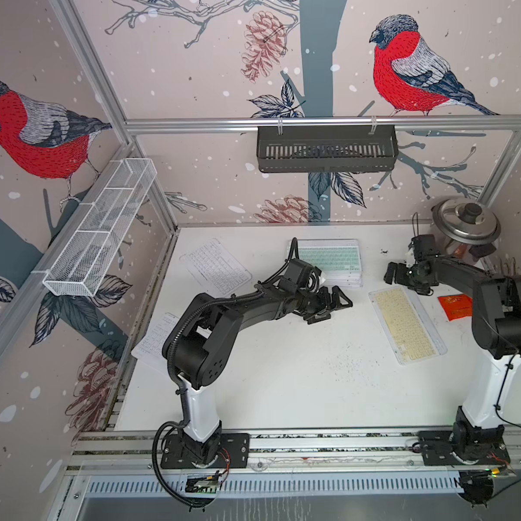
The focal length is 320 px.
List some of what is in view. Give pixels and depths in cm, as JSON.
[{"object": "steel rice cooker", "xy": [463, 223], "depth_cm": 96.6}, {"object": "black hanging wire basket", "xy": [308, 153], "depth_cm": 106.7}]
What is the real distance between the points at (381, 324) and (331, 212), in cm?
48.4
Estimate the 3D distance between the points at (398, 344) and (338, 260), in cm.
33.1
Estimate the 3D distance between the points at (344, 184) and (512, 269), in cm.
62.6
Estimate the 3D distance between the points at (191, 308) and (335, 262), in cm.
62.0
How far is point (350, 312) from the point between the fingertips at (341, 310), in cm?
9.1
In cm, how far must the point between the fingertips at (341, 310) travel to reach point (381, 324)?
15.3
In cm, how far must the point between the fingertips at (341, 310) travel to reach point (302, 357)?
17.4
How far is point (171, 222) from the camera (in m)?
1.241
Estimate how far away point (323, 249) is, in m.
1.116
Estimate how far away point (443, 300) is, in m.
1.008
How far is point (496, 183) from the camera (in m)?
1.095
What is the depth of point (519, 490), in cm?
70.2
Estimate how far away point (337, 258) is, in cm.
108.1
